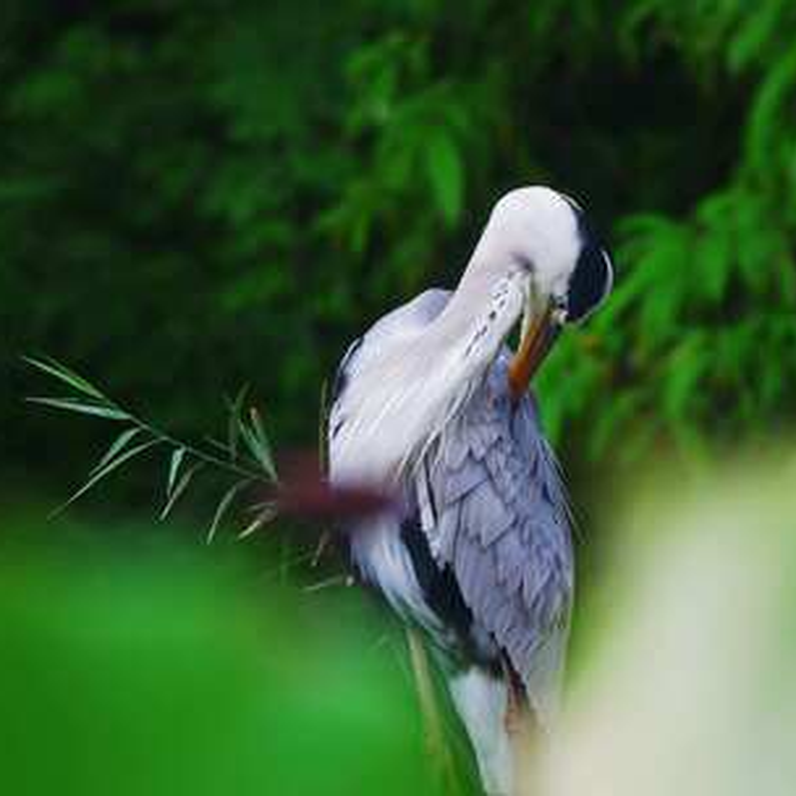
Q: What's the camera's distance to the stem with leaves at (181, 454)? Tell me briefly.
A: About 3.33m.
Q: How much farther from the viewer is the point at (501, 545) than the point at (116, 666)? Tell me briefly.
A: The point at (501, 545) sits 2.77m further back.
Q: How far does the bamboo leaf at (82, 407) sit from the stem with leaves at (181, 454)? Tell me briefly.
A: My estimate is 0.13m.
